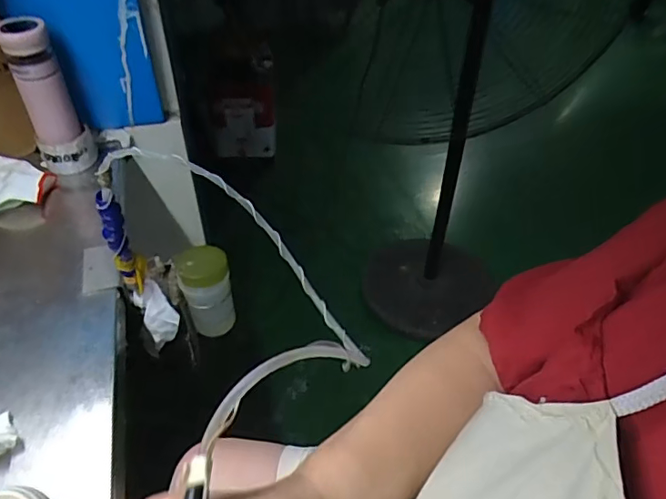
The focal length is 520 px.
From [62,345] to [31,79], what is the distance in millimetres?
426

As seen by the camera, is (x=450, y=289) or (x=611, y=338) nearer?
(x=611, y=338)

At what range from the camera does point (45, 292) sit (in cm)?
70.2

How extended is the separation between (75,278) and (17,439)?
0.767 feet

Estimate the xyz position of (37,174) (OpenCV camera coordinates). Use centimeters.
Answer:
(-46.9, -11.9, 83.2)

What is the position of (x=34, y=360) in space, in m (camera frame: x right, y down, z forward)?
(-0.349, 0.129, 0.611)

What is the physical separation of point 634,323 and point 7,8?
1.02m

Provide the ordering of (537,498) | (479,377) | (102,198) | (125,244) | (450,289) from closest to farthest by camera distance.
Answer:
(537,498), (479,377), (102,198), (125,244), (450,289)

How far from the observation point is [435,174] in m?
2.28

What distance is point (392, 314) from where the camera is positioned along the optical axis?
1.49 meters

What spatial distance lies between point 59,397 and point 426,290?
1.15 m

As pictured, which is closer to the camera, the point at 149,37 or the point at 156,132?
the point at 149,37

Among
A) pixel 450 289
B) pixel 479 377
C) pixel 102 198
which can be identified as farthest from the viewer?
pixel 450 289

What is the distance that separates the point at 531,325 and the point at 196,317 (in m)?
0.61

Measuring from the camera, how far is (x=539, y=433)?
0.22 m

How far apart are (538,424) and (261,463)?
430mm

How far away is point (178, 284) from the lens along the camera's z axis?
75.7cm

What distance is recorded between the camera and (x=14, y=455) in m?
0.53

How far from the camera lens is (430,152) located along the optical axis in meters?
2.17

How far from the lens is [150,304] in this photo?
0.73 meters

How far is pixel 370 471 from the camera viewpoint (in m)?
0.28

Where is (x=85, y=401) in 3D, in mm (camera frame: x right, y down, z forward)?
(-272, 166, 575)

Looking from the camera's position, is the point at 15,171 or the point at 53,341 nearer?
the point at 53,341
